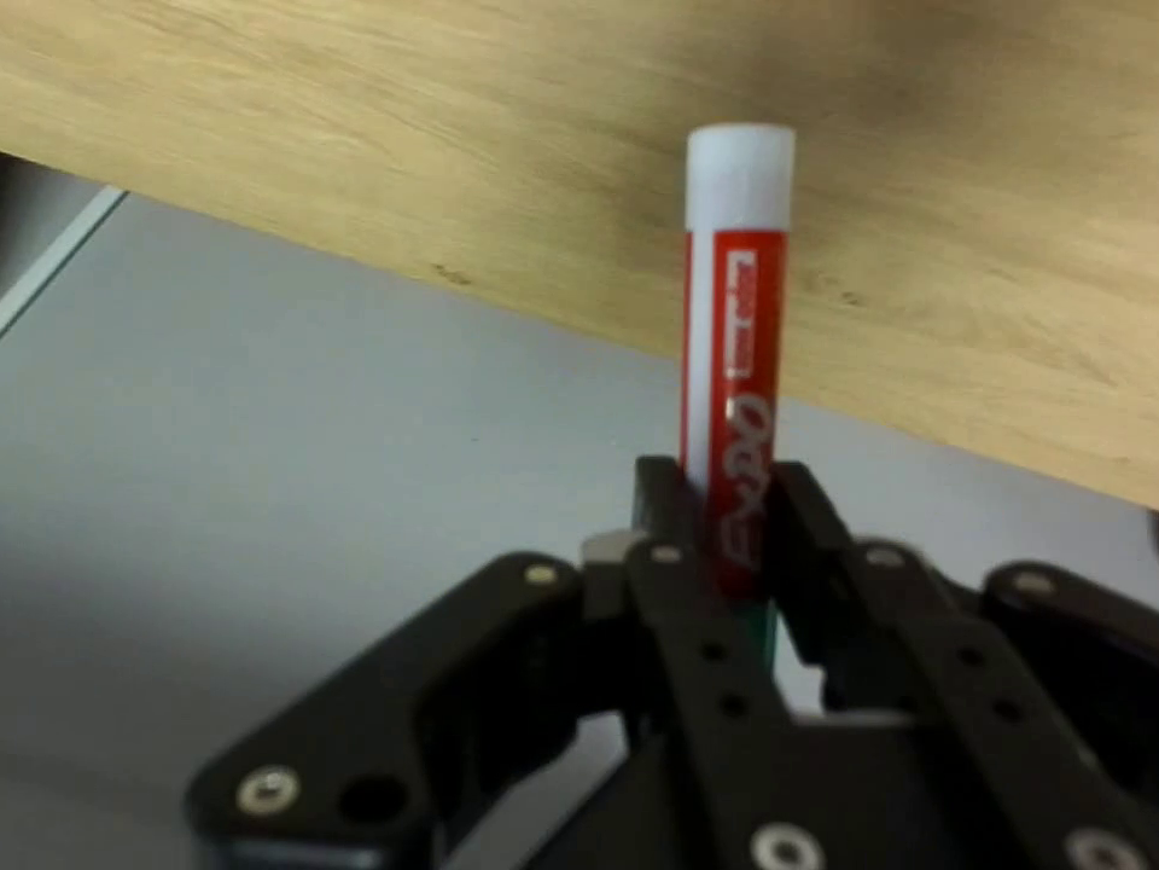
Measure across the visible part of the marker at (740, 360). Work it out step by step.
Actual size ≈ 1.7 cm
Opposite edges: (682, 357), (779, 363)
Size in the image = √((779 − 682)² + (363 − 357)²) = 97 px
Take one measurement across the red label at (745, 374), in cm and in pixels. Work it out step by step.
Actual size ≈ 6.4 cm
Opposite edges: (738, 595), (750, 232)
Size in the image = √((750 − 738)² + (595 − 232)²) = 363 px
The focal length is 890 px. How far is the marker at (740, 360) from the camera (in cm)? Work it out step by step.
Depth = focal length × actual size / size in the image = 890 × 1.7 / 97 = 15.6 cm
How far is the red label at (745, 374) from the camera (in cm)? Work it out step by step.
Depth = focal length × actual size / size in the image = 890 × 6.4 / 363 = 15.7 cm
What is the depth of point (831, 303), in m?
0.507
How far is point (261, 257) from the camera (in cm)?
85.5
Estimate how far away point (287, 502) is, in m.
0.739
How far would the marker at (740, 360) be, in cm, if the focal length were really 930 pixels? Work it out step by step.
Depth = focal length × actual size / size in the image = 930 × 1.7 / 97 = 16.3 cm
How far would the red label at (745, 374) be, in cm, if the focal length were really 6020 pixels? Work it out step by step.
Depth = focal length × actual size / size in the image = 6020 × 6.4 / 363 = 106.1 cm
